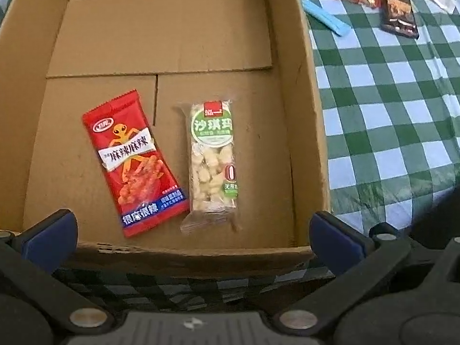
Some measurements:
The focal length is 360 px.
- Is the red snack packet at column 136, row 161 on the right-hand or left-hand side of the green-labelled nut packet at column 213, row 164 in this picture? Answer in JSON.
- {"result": "left"}
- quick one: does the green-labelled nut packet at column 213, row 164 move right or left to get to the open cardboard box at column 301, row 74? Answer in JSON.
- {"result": "right"}
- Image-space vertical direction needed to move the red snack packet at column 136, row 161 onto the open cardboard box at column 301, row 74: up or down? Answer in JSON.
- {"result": "up"}
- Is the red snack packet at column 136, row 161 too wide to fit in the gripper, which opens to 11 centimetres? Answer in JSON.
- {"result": false}
